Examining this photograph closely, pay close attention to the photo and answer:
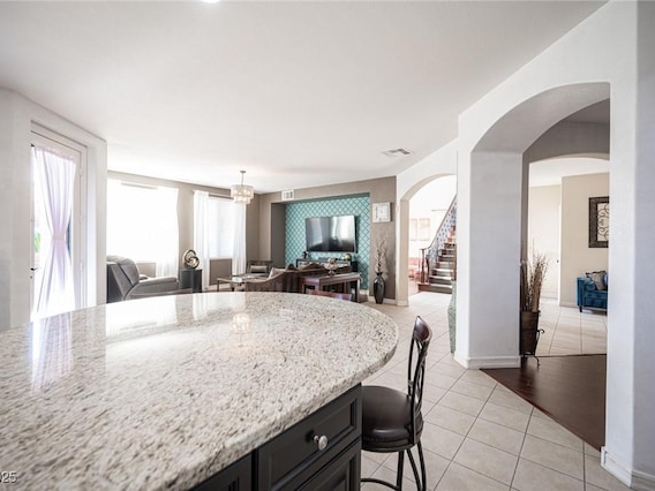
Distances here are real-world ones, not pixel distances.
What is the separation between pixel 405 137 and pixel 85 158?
4.14m

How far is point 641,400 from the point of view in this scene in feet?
5.38

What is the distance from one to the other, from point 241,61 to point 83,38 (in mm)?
1019

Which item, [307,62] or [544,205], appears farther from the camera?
[544,205]

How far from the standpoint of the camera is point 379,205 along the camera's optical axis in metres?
6.72

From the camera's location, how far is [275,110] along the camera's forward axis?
10.7 ft

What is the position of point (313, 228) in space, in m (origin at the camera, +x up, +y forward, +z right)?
(0.44, 8.34, -0.39)

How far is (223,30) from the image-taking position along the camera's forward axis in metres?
2.03

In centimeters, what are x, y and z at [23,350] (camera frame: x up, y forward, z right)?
(-35, 103, -100)

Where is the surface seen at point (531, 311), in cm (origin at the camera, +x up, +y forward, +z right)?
(-68, 331, 207)

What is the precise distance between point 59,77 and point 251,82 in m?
1.58

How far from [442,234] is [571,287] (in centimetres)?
340

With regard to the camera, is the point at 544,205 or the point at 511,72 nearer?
the point at 511,72

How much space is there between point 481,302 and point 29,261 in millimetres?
4389

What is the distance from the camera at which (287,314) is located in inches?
63.1

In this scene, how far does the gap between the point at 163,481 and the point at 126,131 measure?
444cm

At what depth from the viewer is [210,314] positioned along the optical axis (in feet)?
5.21

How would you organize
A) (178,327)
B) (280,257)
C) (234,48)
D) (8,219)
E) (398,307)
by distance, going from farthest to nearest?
1. (280,257)
2. (398,307)
3. (8,219)
4. (234,48)
5. (178,327)

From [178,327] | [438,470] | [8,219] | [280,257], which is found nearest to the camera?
[178,327]

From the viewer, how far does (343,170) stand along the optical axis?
610 cm

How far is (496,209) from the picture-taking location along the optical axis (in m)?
3.15

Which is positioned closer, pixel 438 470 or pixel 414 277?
pixel 438 470

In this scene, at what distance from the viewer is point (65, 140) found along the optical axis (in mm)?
3686
